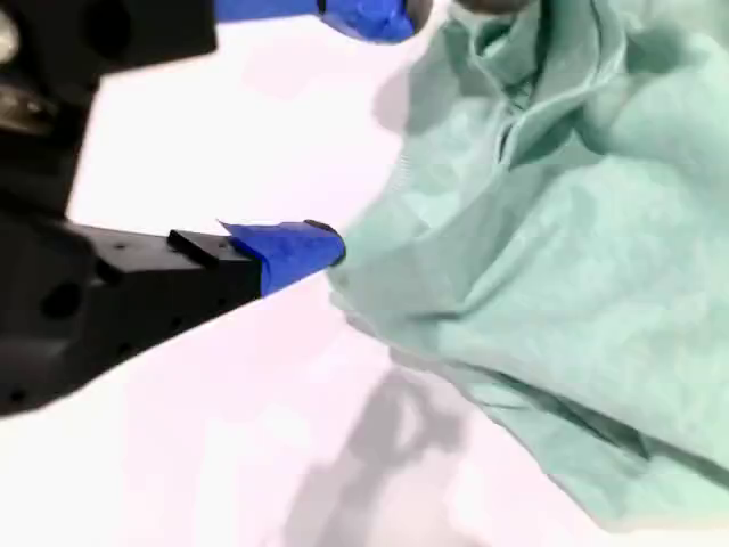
Point (x=340, y=158) sits 17.5 centimeters from the camera.
From the viewpoint of this photo, point (x=338, y=168) is 17.4 centimeters away.
The segment joining point (x=340, y=158) and point (x=338, y=168) has a length of 0.4 centimeters.
